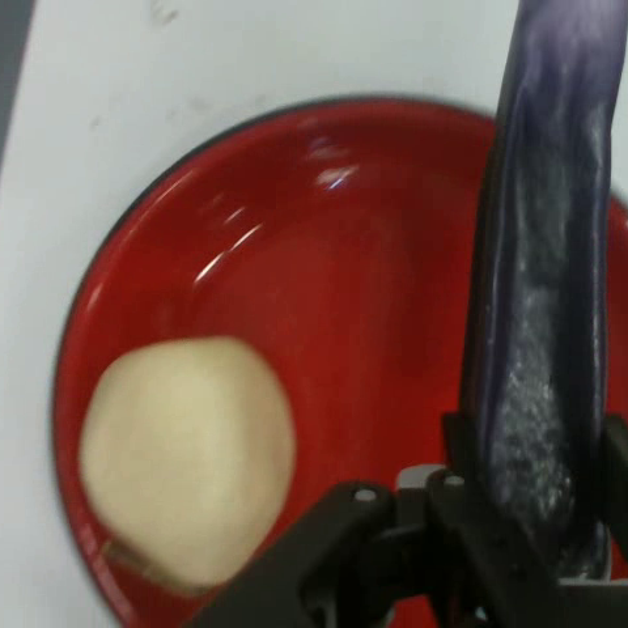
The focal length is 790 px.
the potato seen at x=186, y=458 width, estimated: 7.3 centimeters
the potato seen at x=186, y=458 camera distance: 26.4 centimeters
